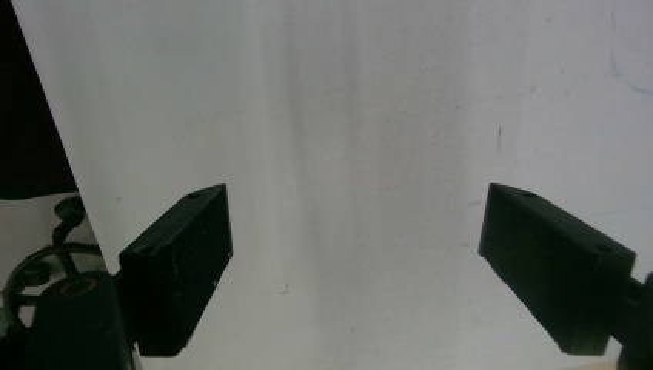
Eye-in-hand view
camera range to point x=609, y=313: 2.5 in.
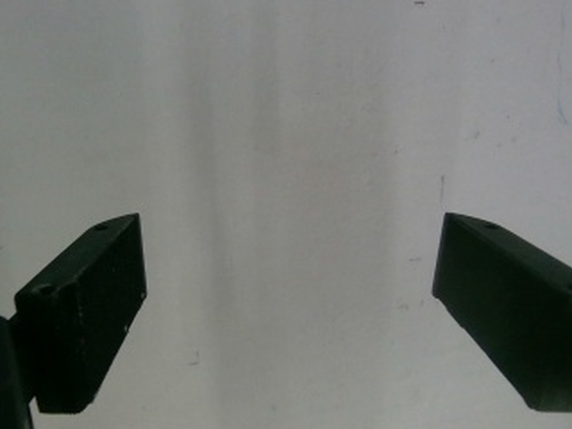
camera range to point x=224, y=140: 7.1 in.
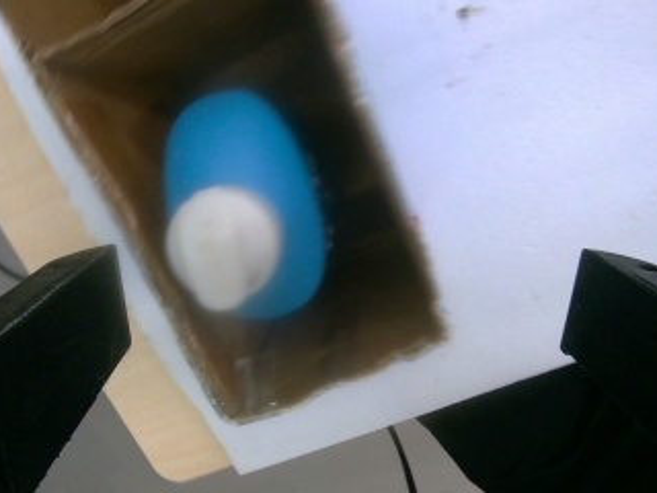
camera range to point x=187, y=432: 15.4 in.
